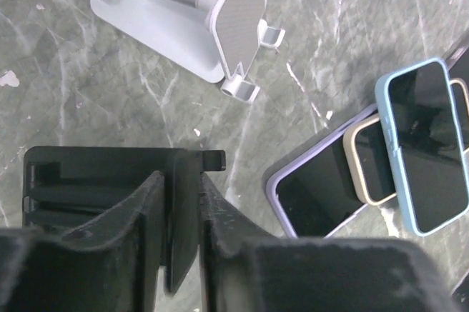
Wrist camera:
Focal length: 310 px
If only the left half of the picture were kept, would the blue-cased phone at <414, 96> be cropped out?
Yes.
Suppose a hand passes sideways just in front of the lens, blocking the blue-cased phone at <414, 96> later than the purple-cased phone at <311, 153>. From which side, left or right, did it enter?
Left.
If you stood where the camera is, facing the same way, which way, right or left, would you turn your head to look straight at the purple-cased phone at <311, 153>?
Right.
